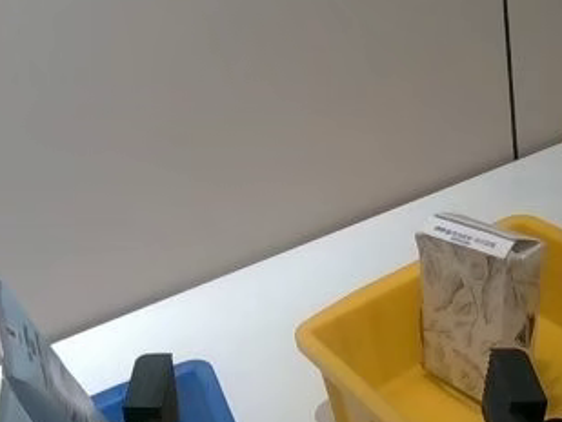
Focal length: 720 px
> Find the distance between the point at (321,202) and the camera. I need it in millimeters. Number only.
650
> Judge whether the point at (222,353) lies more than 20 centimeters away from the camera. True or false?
True
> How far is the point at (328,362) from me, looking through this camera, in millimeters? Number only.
399
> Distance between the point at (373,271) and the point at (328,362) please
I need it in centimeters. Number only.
23.0
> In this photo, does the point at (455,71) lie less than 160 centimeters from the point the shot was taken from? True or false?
True
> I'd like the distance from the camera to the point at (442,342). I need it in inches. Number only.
17.7
